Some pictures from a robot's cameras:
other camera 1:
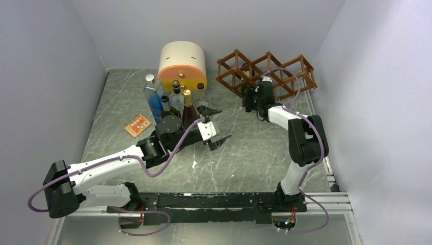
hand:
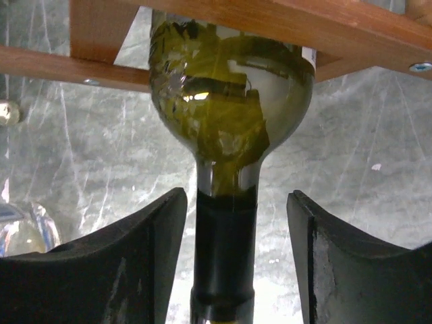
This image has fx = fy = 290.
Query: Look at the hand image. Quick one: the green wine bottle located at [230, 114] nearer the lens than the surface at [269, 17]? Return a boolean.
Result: false
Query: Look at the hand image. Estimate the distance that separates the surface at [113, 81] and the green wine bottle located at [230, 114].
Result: 79 mm
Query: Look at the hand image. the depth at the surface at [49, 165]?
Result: 287 mm
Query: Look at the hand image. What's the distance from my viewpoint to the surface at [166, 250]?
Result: 118 mm
